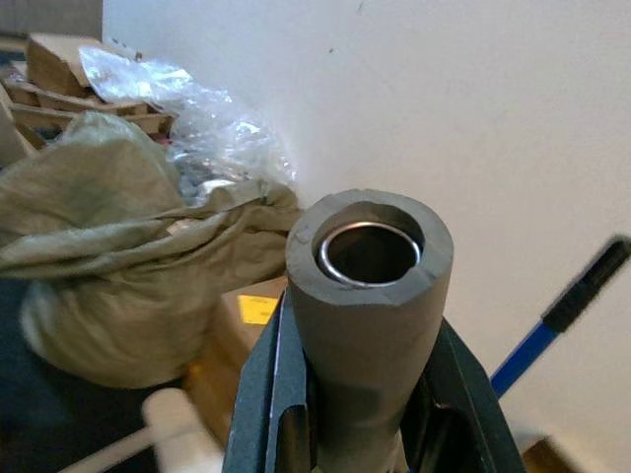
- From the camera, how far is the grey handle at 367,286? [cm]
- Close to 6.0 cm.
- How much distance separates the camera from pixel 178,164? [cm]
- Somewhere near 90.0 cm.
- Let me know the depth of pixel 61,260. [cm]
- I'd estimate 64.5 cm.
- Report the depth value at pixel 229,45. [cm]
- Estimated at 106.0 cm.
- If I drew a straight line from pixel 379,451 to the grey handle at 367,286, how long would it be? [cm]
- Roughly 4.6 cm in a straight line.
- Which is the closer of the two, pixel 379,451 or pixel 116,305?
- I'd say pixel 379,451.
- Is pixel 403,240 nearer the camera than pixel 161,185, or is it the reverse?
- Going with pixel 403,240.
